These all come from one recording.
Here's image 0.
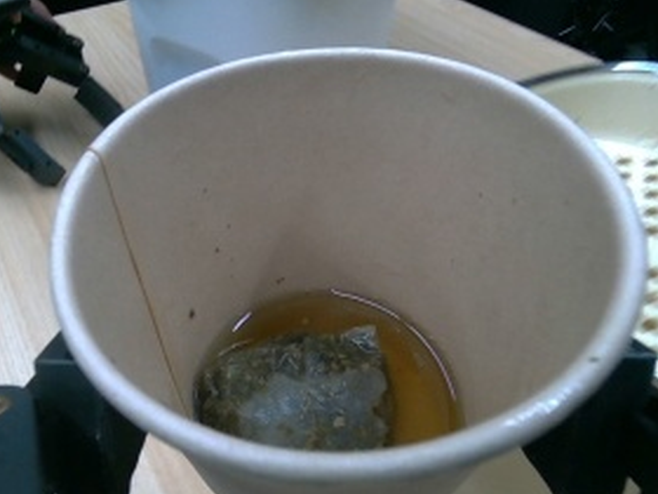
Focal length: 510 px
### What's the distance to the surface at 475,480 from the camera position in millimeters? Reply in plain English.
About 201 millimeters from the camera.

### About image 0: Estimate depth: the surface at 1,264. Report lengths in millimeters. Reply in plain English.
Its depth is about 285 millimeters.

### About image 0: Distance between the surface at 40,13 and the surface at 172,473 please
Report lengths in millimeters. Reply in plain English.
They're about 331 millimeters apart.

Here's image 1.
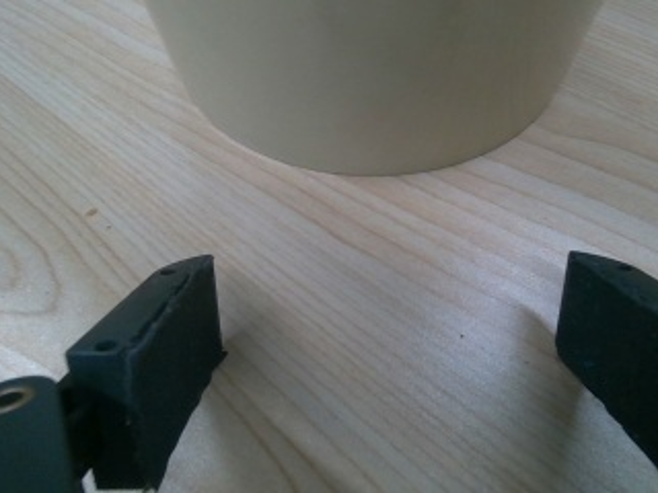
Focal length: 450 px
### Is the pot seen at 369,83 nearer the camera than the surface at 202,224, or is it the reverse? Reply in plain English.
The pot seen at 369,83, I think.

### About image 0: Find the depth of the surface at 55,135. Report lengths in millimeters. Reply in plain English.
Somewhere near 380 millimeters.

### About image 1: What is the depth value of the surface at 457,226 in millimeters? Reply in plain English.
Maybe 117 millimeters.

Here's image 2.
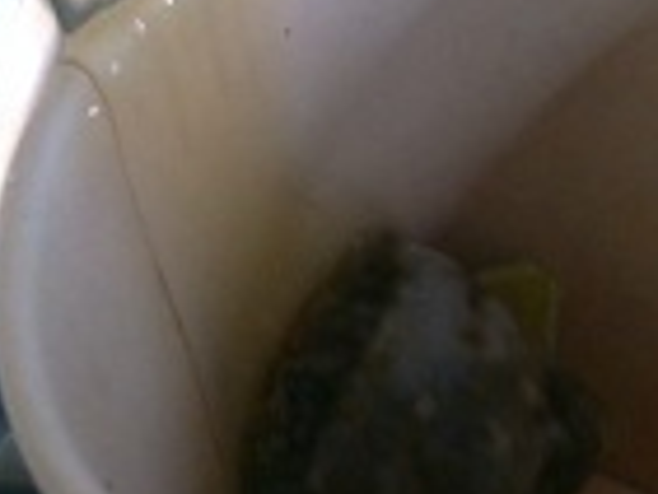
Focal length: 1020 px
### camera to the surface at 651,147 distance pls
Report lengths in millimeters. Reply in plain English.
110 millimeters.

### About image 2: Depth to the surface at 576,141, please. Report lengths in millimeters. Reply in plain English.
The surface at 576,141 sits about 115 millimeters away.

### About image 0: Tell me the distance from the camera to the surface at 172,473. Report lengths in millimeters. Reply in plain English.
It's roughly 212 millimeters from the lens.

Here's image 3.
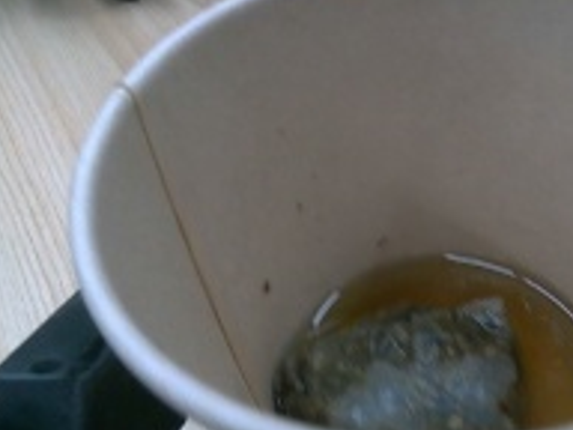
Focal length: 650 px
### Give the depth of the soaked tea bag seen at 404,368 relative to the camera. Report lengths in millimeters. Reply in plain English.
About 95 millimeters.

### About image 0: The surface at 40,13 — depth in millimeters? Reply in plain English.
I'd say 350 millimeters.

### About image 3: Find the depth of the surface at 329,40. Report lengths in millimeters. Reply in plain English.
Approximately 95 millimeters.

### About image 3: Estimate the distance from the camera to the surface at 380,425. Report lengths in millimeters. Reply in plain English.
90 millimeters, roughly.

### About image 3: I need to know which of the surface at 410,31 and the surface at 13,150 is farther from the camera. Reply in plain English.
The surface at 13,150 is deeper.

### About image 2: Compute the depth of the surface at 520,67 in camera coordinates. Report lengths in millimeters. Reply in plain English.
Depth: 108 millimeters.

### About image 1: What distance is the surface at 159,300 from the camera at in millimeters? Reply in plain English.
Its depth is about 66 millimeters.

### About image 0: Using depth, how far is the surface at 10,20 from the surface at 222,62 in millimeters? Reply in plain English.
Looks like 147 millimeters.

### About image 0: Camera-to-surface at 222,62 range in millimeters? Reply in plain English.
323 millimeters, roughly.

